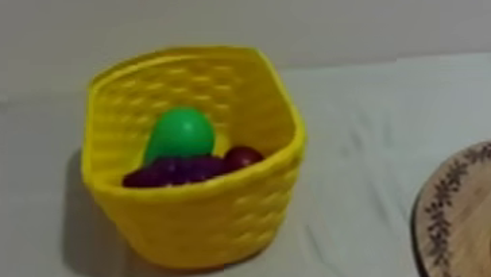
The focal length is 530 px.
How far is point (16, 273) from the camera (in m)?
0.480
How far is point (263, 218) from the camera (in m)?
0.438
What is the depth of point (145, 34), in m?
0.689
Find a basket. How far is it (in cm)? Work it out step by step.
Location: (193, 224)
Opposite edges: (81, 158), (301, 158)
Size in the image = 301 - 81 = 220 px
Real size ≈ 18.6 cm
Depth = focal length · real size / size in the image = 530 · 18.6 / 220 = 44.8 cm
